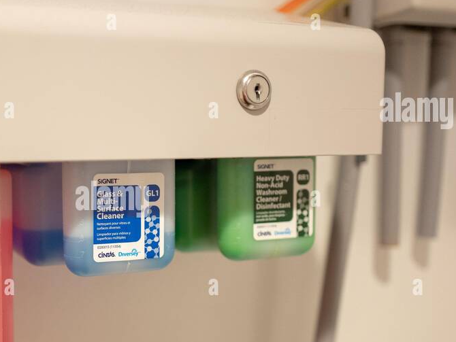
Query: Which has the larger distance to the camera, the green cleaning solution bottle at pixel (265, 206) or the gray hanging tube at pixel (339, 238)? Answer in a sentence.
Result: That would be the gray hanging tube.
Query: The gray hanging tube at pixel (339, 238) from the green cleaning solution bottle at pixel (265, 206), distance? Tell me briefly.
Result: Roughly 6.1 in.
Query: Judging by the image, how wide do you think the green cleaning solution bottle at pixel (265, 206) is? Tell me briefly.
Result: Somewhere near 3.4 in.
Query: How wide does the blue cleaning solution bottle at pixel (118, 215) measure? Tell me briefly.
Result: Looks like 3.7 in.
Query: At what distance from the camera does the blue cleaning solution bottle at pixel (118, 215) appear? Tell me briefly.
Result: About 20.7 in.
